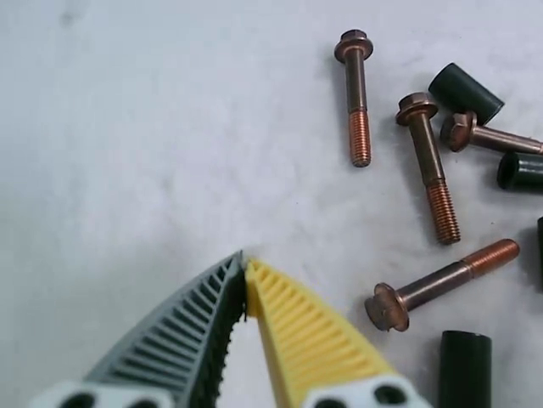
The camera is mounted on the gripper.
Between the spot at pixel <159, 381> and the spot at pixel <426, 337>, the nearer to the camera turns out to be the spot at pixel <159, 381>.
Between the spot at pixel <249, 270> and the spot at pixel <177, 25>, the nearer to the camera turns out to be the spot at pixel <249, 270>.
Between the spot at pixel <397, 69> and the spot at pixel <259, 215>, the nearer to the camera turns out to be the spot at pixel <259, 215>.
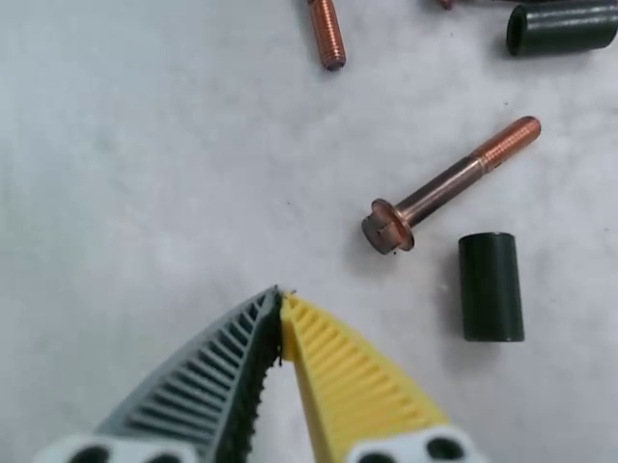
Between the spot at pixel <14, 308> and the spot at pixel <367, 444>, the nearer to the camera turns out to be the spot at pixel <367, 444>.
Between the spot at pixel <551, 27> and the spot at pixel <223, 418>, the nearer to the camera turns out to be the spot at pixel <223, 418>.
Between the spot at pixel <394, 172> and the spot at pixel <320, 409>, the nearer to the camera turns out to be the spot at pixel <320, 409>.
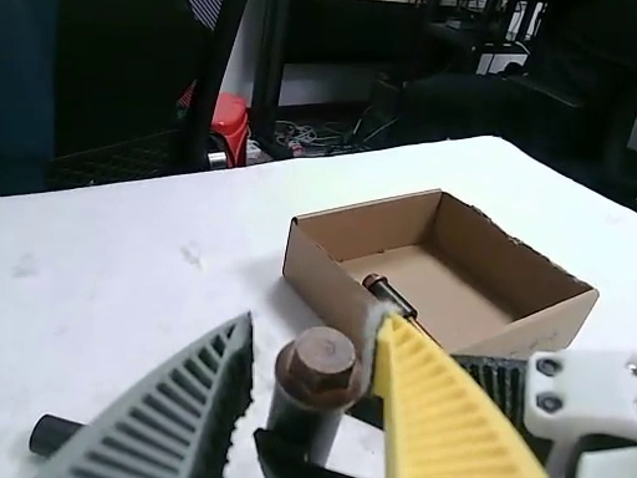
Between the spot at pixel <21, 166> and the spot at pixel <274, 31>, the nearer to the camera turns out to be the spot at pixel <21, 166>.
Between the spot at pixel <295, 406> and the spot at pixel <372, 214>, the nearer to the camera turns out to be the spot at pixel <295, 406>.
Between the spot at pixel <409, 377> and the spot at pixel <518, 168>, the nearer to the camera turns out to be the spot at pixel <409, 377>.
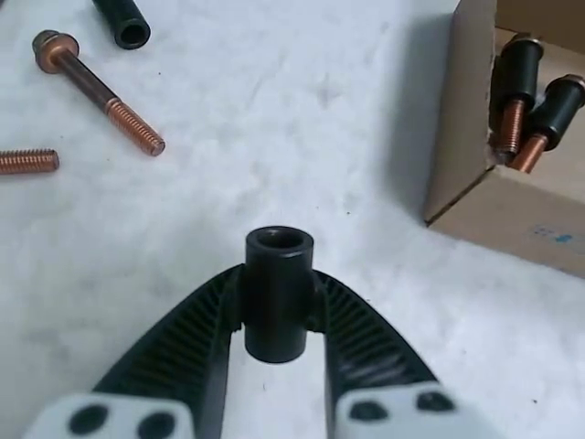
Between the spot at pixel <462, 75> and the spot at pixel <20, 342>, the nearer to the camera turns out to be the spot at pixel <20, 342>.
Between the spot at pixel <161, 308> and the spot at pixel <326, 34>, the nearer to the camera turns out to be the spot at pixel <161, 308>.
